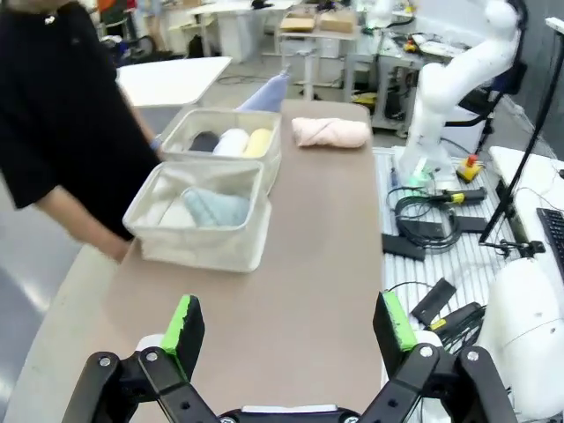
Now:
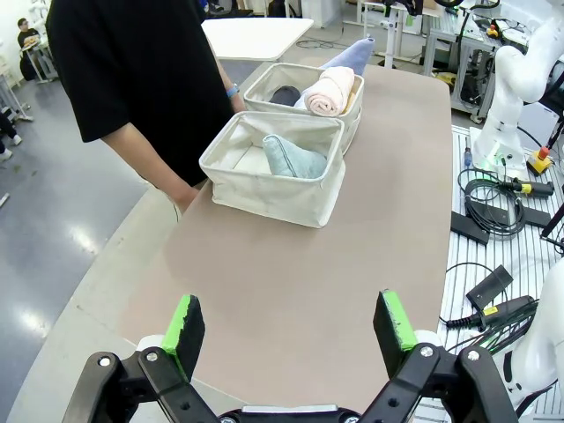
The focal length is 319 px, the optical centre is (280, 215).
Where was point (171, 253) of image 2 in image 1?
[109, 315]
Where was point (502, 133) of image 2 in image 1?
[426, 148]
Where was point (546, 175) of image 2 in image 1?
[478, 181]
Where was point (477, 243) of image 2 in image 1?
[414, 260]
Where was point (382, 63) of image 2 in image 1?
[302, 92]
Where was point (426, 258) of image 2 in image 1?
[362, 287]
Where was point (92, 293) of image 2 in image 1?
[44, 357]
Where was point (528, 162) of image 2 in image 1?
[458, 171]
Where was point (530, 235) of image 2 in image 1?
[469, 243]
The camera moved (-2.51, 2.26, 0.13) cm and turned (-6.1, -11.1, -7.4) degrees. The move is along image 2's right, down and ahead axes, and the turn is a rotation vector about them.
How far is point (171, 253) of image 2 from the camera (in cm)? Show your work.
In image 1: (109, 315)
Lens distortion: too large to triangulate
Depth by eye ≈ 67.4 cm
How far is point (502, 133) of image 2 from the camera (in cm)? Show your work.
In image 1: (426, 148)
Lens distortion: too large to triangulate
Depth by eye ≈ 85.8 cm
